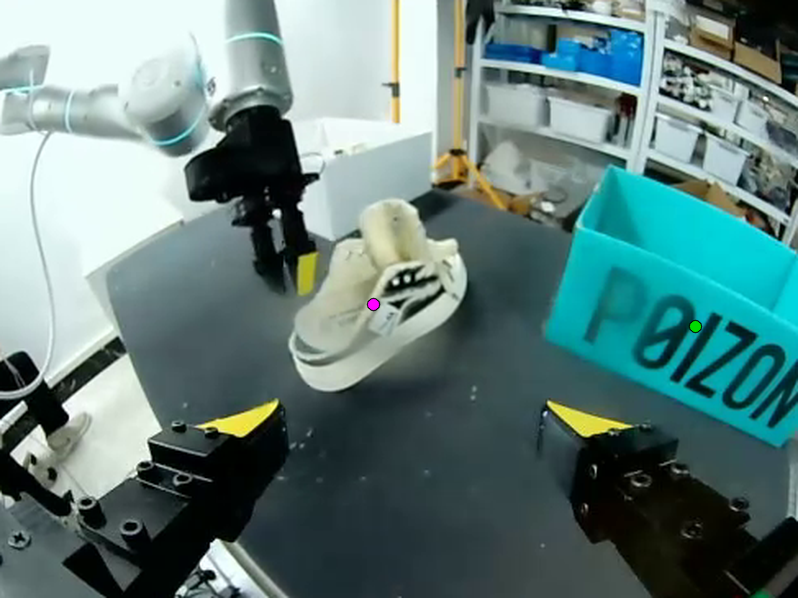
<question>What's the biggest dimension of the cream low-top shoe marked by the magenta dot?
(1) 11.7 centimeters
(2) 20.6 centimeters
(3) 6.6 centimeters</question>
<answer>(2)</answer>
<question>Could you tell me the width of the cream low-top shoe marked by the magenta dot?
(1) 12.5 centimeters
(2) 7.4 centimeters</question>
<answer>(1)</answer>
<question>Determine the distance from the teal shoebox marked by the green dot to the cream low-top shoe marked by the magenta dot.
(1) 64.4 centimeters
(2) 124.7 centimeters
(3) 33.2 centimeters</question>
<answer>(3)</answer>
